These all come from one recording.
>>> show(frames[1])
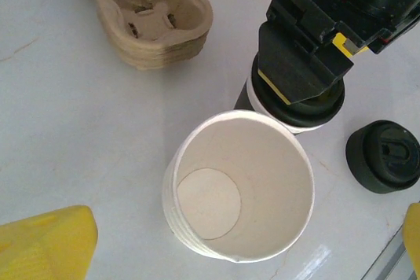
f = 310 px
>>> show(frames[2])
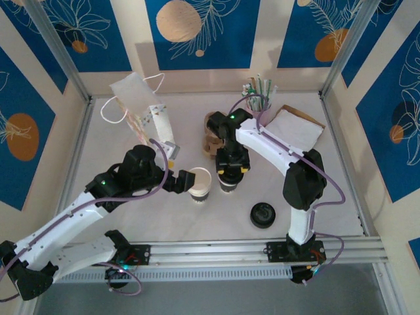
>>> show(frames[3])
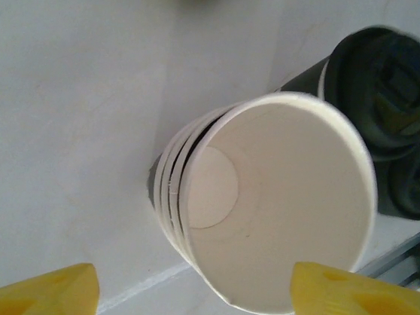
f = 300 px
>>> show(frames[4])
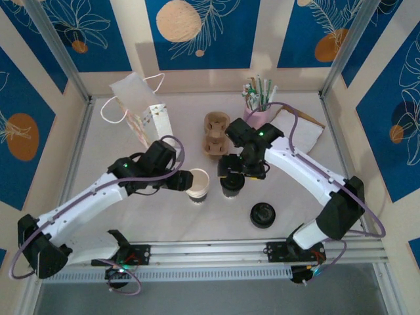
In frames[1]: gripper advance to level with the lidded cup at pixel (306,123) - 6.4 inches
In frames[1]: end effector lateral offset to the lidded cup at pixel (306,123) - Right by 2.0 inches
